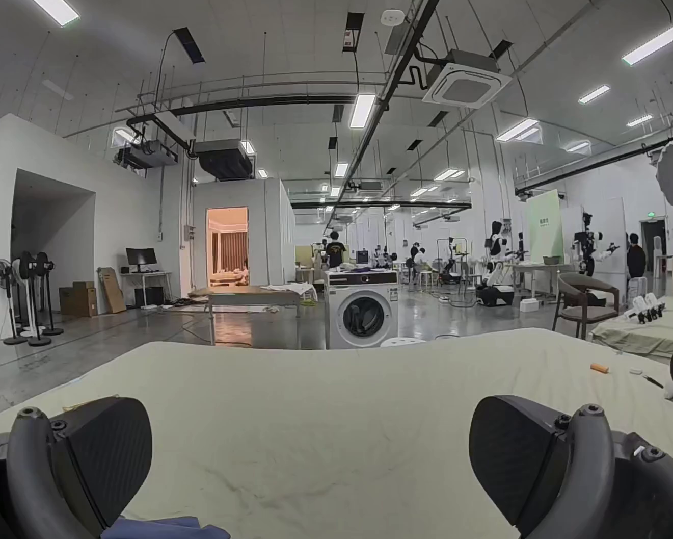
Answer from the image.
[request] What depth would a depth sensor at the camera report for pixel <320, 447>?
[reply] 0.53 metres
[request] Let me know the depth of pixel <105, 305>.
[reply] 4.24 metres
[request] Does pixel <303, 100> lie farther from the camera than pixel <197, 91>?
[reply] no
